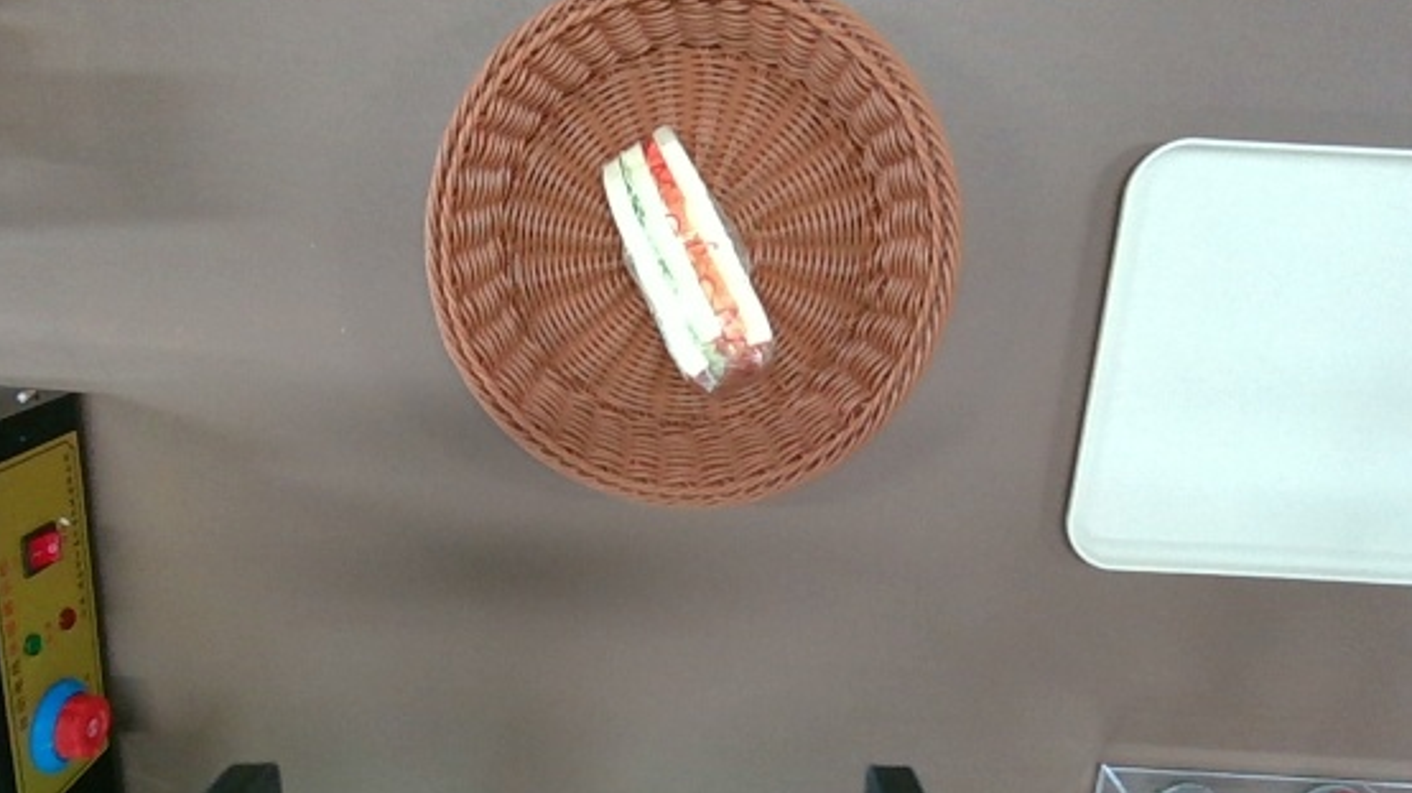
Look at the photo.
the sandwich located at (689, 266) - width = 5 cm
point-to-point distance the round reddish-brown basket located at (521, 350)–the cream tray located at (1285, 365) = 47 cm
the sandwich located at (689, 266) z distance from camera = 50 cm
